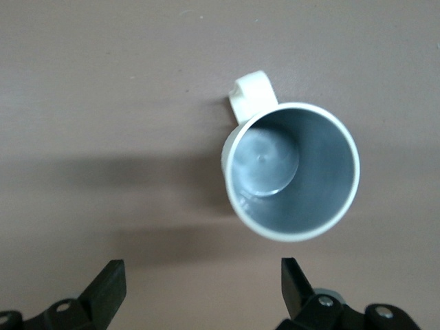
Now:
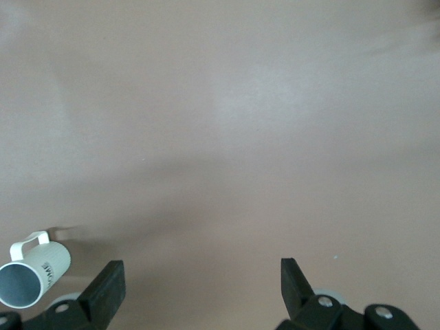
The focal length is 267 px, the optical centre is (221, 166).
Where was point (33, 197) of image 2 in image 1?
out of view
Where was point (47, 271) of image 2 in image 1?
out of view
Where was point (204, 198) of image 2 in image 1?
[46, 215]
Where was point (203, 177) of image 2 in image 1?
[49, 170]
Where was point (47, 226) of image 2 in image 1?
out of view
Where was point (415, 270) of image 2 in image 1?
out of view
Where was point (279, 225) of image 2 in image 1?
[195, 294]
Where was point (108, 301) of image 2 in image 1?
on the gripper
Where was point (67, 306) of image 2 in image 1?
on the gripper
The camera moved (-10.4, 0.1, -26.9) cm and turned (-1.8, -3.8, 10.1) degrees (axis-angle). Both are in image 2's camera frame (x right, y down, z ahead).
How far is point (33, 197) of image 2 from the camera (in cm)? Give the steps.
Same point in image 1: out of view, so can't triangulate
Depth by eye ≈ 52.3 cm
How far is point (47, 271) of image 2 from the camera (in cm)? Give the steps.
Same point in image 1: out of view, so can't triangulate
Depth by eye ≈ 46.2 cm
